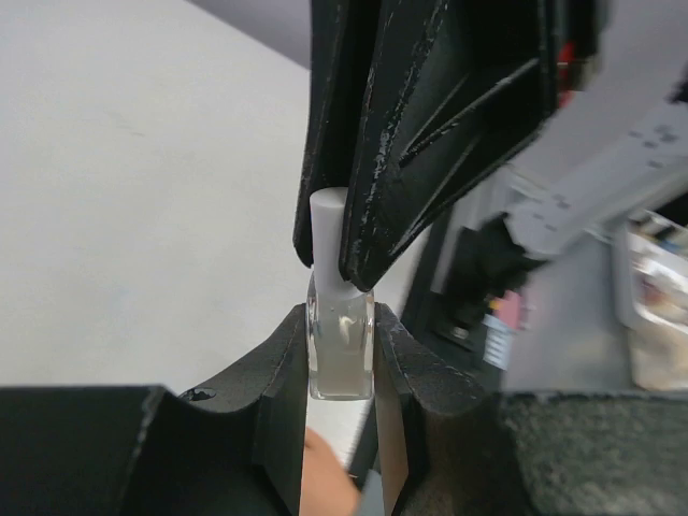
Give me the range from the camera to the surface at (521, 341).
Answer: 0.609 m
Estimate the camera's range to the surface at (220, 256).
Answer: 0.513 m
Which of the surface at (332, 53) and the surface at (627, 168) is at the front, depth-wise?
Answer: the surface at (332, 53)
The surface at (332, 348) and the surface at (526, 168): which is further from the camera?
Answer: the surface at (526, 168)
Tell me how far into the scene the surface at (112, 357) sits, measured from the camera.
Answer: 0.423 m
